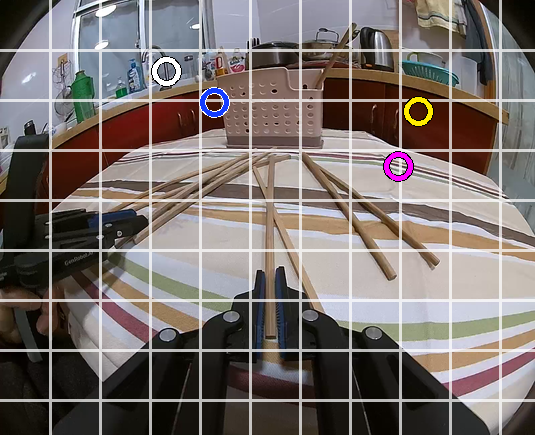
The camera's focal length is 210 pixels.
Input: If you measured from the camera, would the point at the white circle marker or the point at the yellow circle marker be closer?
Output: point at the yellow circle marker
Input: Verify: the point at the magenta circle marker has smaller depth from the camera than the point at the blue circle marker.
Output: Yes.
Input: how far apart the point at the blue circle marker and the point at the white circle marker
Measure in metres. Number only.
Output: 0.546
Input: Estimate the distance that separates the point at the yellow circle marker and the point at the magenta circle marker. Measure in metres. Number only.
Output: 0.380
